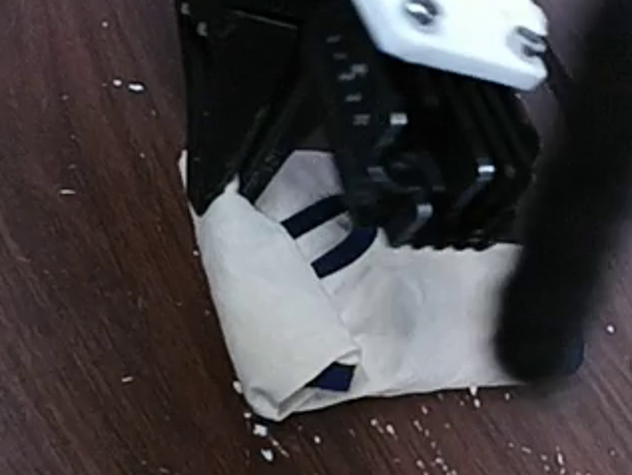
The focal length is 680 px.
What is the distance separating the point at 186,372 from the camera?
8.10 inches

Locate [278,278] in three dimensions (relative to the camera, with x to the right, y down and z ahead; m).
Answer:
(-0.011, 0.012, 0.197)

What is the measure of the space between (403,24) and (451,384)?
0.160 m

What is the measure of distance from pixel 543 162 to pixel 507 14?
3.3 centimetres

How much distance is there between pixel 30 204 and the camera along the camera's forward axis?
0.206m

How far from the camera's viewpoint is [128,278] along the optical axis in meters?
0.211

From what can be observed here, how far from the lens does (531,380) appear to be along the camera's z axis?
0.258m

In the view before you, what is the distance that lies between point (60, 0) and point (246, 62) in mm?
124

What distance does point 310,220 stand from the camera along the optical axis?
0.238 meters

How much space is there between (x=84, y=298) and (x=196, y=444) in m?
0.056

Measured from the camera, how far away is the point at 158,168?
0.763 feet

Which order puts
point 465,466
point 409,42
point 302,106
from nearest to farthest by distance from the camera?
point 409,42 < point 302,106 < point 465,466

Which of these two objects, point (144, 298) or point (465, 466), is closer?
point (144, 298)

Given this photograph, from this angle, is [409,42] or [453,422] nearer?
[409,42]

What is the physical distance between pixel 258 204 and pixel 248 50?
3.02 inches

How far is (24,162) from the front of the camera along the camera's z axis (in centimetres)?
21.1

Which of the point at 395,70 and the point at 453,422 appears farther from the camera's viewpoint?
the point at 453,422

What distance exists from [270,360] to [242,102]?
7.2 centimetres

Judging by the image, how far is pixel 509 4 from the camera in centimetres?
12.6

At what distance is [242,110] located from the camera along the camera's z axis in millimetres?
181

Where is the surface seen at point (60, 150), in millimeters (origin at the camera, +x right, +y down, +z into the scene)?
(-87, -29, 219)

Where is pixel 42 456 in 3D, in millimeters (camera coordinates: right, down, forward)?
(-79, 62, 176)

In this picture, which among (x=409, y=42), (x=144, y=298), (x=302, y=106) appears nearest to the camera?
(x=409, y=42)
